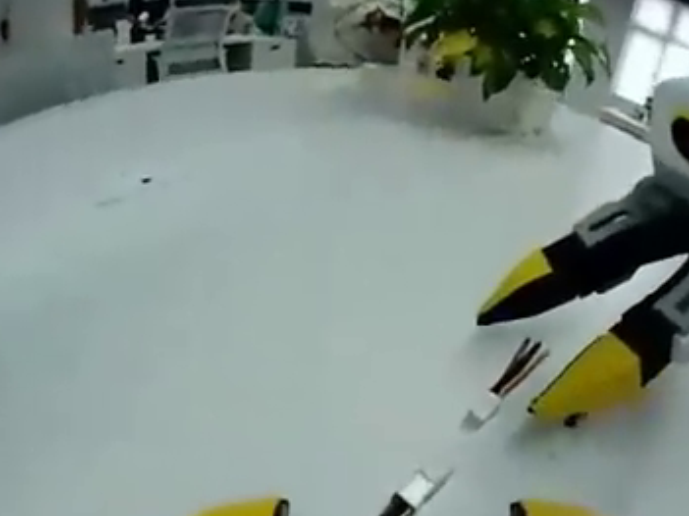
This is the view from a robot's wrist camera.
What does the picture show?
A white table with small white connectors and short wires on it, yellow-and-black gripper fingers around them, and a leafy plant at the far edge.
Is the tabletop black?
No, the tabletop is white.
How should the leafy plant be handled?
Move it by its container rather than pulling on the leaves.
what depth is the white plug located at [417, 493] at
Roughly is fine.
14 cm
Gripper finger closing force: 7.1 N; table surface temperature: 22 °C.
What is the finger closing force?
7.1 N
